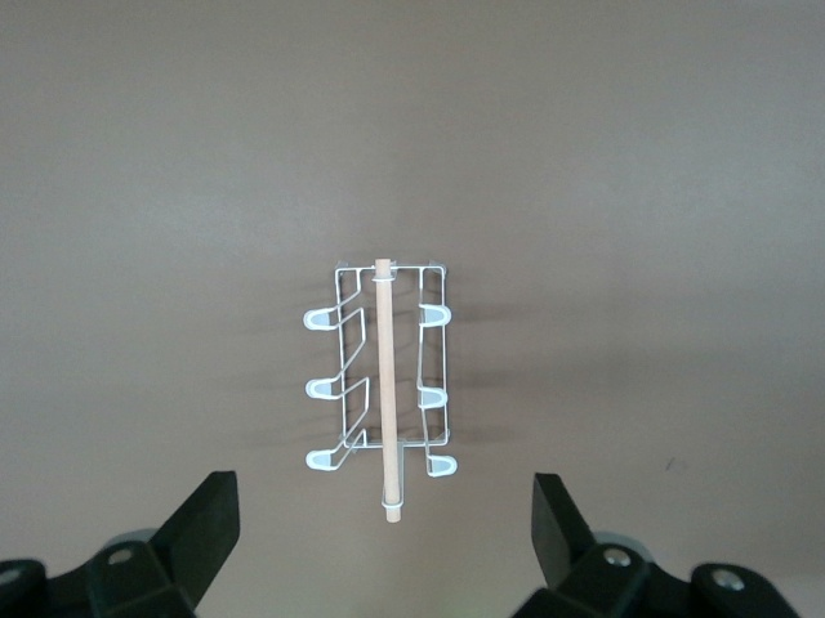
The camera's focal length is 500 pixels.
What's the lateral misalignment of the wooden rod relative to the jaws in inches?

For the wooden rod: 0.8 inches left.

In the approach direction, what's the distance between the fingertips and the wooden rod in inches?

11.3 inches ahead.

